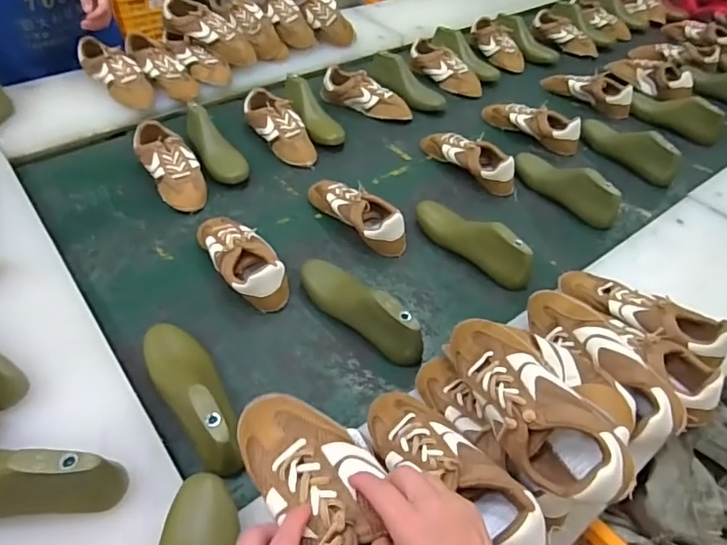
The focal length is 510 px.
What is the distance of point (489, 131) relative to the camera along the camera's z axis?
4.021ft

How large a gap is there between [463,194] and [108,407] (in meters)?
0.725

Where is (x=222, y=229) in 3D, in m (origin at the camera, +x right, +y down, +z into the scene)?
(-0.235, -0.072, 0.850)

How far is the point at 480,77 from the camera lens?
4.408 ft

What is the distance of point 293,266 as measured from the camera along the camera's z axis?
89.1cm

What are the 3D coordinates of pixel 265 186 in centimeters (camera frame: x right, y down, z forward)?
(-19.5, -17.1, 101.3)

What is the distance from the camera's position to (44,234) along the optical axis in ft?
2.756

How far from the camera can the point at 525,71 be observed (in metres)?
1.423

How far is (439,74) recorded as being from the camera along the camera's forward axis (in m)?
1.319

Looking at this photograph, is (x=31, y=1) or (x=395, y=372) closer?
(x=395, y=372)

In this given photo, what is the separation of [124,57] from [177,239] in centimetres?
51.1

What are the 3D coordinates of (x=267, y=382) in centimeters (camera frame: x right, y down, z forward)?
(-13.3, 15.3, 71.3)

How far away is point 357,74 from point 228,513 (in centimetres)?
99.2

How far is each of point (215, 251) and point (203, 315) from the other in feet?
0.345

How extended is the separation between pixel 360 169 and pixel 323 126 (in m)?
0.135

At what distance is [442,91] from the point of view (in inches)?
52.36

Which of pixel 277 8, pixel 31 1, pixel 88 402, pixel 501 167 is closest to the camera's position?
pixel 88 402

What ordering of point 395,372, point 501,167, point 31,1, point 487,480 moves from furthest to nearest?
1. point 31,1
2. point 501,167
3. point 395,372
4. point 487,480

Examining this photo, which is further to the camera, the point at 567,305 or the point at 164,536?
the point at 567,305

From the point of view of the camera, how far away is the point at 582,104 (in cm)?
130.3

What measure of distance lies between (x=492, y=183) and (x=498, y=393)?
0.594m

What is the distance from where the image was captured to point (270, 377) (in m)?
0.719

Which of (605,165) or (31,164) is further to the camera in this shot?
(605,165)
